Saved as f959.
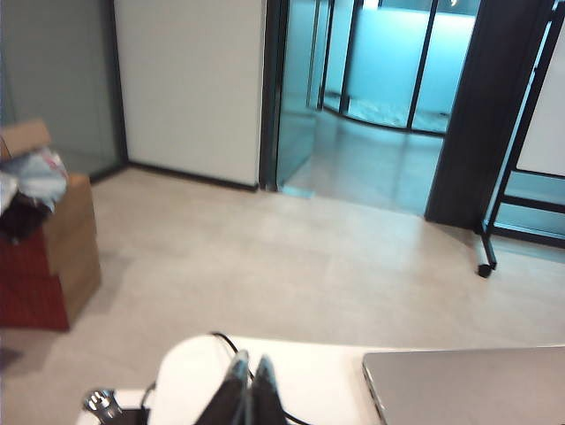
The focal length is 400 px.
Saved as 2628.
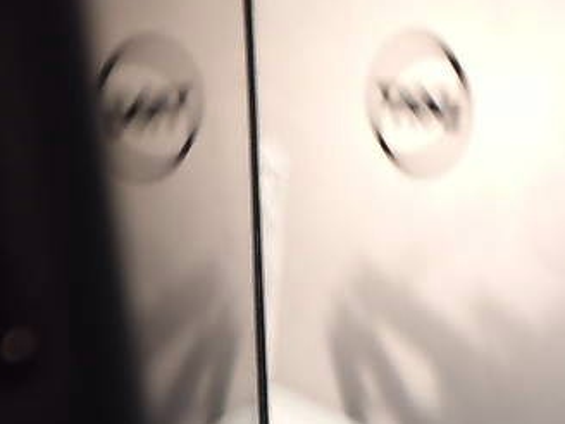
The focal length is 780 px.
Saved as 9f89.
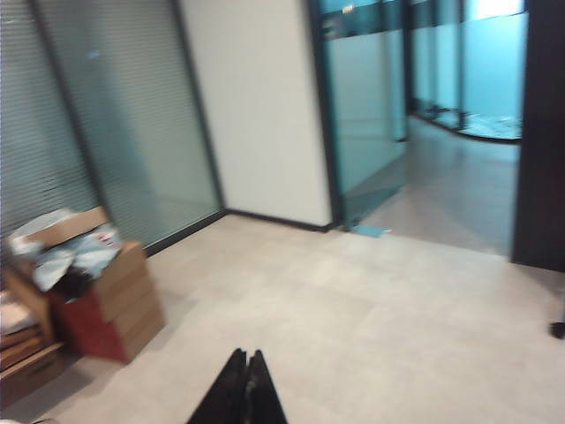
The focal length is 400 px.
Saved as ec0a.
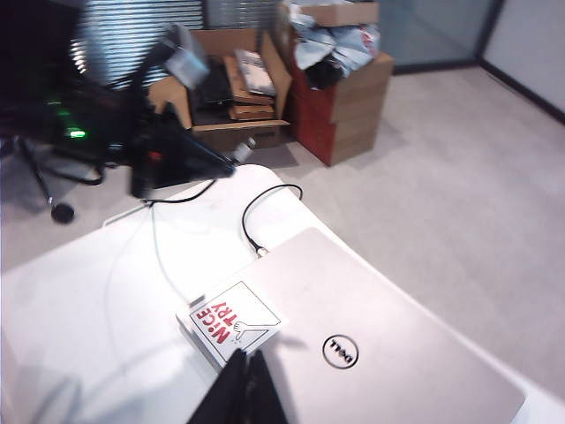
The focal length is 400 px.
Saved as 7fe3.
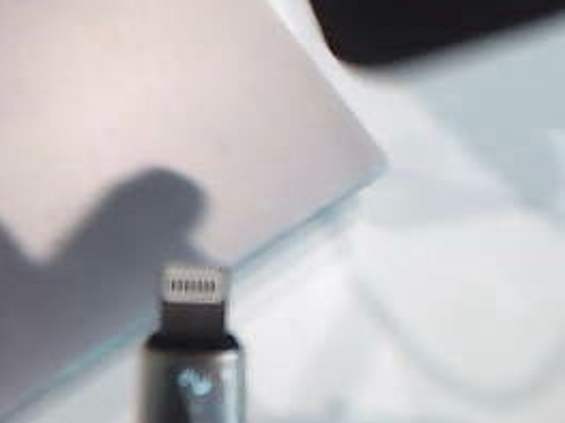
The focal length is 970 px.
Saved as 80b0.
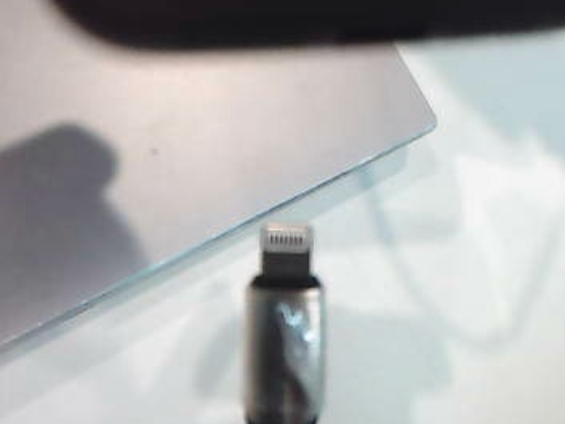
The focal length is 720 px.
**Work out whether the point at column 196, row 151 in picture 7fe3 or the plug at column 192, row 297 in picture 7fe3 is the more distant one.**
the point at column 196, row 151 in picture 7fe3

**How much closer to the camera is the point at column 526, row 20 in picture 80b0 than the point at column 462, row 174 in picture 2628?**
16 cm

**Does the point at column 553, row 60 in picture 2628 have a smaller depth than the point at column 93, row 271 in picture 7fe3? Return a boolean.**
true

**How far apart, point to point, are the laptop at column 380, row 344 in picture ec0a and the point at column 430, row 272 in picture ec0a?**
about 105 cm

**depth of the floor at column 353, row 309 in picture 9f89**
about 189 cm

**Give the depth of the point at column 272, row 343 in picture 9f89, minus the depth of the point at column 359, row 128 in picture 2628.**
146 cm

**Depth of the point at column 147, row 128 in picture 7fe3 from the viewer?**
about 31 cm

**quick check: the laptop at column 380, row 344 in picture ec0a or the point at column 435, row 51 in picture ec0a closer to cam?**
the laptop at column 380, row 344 in picture ec0a

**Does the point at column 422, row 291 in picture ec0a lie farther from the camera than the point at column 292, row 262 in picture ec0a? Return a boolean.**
true

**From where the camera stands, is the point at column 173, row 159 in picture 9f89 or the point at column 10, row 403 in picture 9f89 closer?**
the point at column 10, row 403 in picture 9f89

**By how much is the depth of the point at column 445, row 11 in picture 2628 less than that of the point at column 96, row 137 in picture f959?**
227 cm

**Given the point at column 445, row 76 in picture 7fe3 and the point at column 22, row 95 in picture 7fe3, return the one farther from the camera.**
the point at column 445, row 76 in picture 7fe3

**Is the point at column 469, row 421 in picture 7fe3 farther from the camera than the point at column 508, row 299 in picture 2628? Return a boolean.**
true

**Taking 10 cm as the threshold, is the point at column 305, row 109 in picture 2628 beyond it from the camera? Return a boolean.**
true

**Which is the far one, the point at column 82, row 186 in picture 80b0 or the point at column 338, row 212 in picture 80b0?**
the point at column 338, row 212 in picture 80b0

